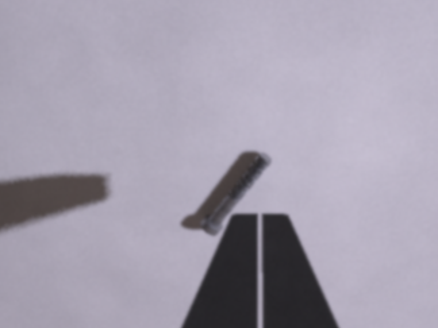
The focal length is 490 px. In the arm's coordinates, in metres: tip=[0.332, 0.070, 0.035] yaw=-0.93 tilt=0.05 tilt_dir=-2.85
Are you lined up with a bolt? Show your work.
Bolt: at (235, 195)
Where the gripper would land: (261, 146)
Gap right in the image ≈ -0.007 m
Gap up in the image ≈ -0.012 m
Image right, in the arm's axes = (cos(yaw), sin(yaw)) = (cos(-0.93), sin(-0.93)) = (0.598, -0.802)
Image up, in the arm's axes = (-sin(yaw), cos(yaw)) = (0.802, 0.598)
Move = gap right × image right + gap up × image up = -0.007 × (0.598, -0.802) + (-0.012) × (0.802, 0.598) = (-0.014, -0.002) m
Target = tip + move = (0.332, 0.070) + (-0.014, -0.002) = (0.318, 0.068) m
Length of the move = √((-0.014)² + (-0.002)²) = 0.014 m
Lined up (within 0.02 m)? 0.014 < 0.02, so yes
